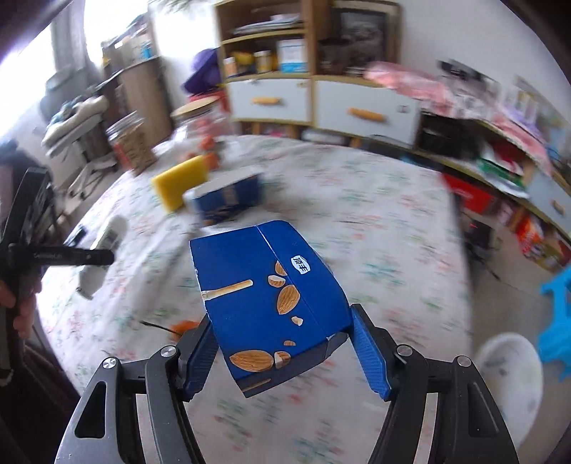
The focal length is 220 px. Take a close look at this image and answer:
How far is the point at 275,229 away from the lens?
14.2cm

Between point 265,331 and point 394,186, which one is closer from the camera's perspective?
point 265,331

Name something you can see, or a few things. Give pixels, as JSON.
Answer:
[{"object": "pale round container", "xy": [506, 374]}]

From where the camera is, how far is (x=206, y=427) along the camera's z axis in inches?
5.64

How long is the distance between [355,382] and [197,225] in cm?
27.2

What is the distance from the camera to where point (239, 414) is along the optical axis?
0.502 feet

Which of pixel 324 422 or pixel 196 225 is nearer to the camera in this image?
pixel 324 422

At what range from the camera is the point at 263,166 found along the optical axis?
36.8 cm

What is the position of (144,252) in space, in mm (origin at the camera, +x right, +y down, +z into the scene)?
(-202, 1, 267)

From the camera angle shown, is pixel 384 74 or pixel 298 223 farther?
pixel 384 74

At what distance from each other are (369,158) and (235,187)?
0.26 m

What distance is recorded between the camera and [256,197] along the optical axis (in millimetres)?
298

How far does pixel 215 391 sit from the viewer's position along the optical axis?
0.546 ft

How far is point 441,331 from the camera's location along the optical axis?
180mm

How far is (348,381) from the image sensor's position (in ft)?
0.55

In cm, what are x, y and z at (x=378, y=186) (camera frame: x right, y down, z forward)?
(14.7, -10.3, 31.9)

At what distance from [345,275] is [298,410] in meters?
0.15

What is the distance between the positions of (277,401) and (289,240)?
5.52 inches
